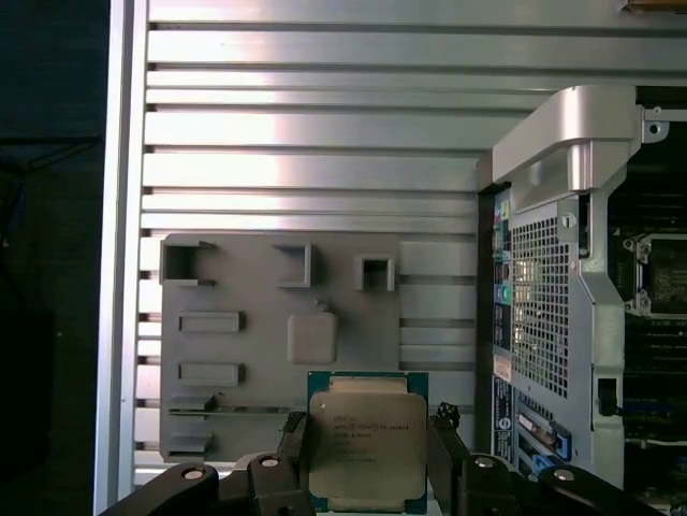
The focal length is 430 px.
the cpu at (x=367, y=435) z distance from camera (metres)	0.154
farther from lens, the spot at (x=233, y=42) or the spot at (x=583, y=213)	spot at (x=233, y=42)
Distance (the spot at (x=106, y=234), the spot at (x=187, y=313)) (metres)	0.112
depth to the spot at (x=587, y=295) (metres)	0.230
